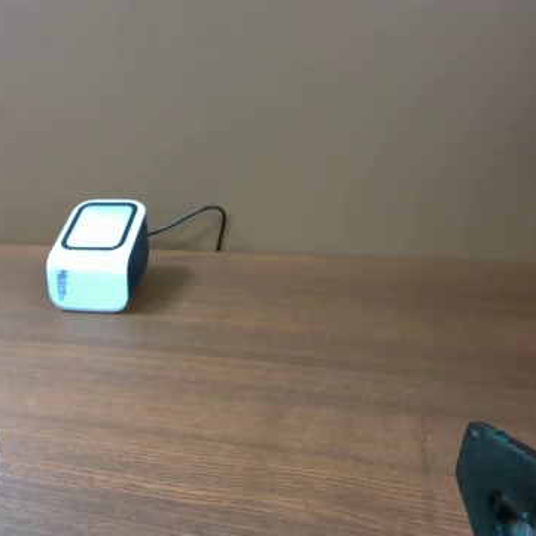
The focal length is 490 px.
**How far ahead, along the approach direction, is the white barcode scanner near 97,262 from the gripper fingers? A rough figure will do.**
38 centimetres

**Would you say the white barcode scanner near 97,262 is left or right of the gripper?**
left

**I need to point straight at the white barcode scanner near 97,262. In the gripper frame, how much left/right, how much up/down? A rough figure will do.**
13 centimetres to the left, then 13 centimetres down

